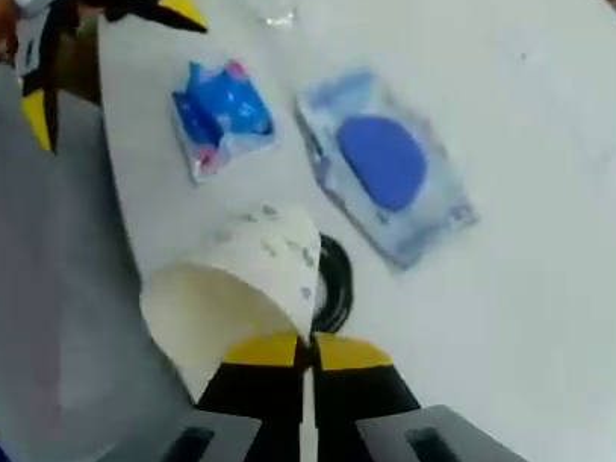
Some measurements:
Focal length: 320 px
[request] How far away does pixel [244, 34] sit from the point where this was shot? I need it in centimetres. Round it. Format: JSON
[reply] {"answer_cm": 39}
[request] How far away does pixel [276, 303] sit from the point where this was shot? I need it in centimetres. Round it. Format: JSON
[reply] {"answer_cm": 10}
[request] How far away does pixel [59, 102] sit from the point where this was shot? I need it in centimetres. Round it. Format: JSON
[reply] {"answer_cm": 31}
[request] How far away does pixel [318, 155] sit from the point where this was shot? I need it in centimetres. Round it. Format: JSON
[reply] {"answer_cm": 32}
